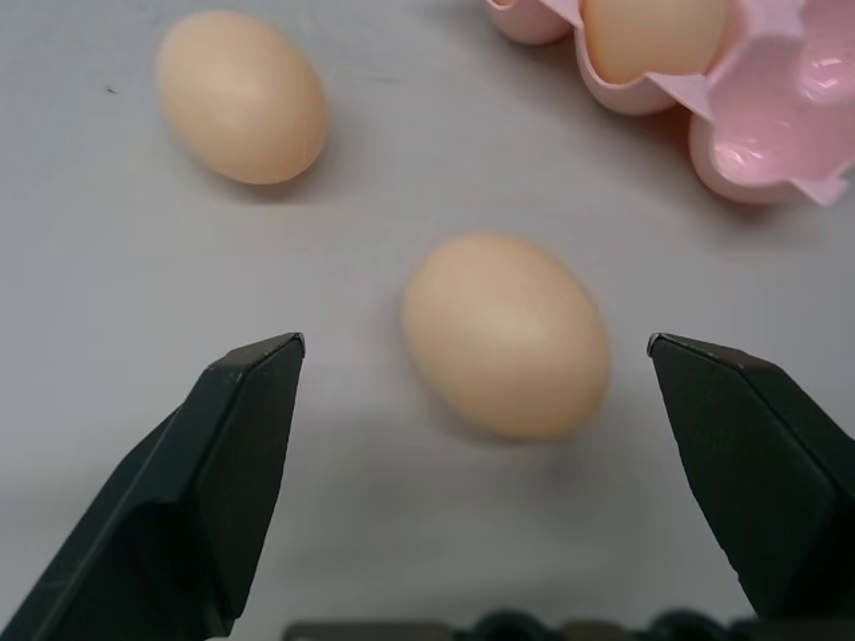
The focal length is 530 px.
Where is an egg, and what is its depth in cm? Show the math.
Pixel: (505, 337)
Edges: (427, 256), (589, 419)
Apparent span = sqrt((589 - 427)^2 + (419 - 256)^2) = 230 px
Actual span: about 4.7 cm
Depth = focal length * actual span / apparent span = 530 * 4.7 / 230 = 10.8 cm
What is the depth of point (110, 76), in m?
0.15
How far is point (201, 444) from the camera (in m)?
0.06
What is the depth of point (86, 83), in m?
0.15
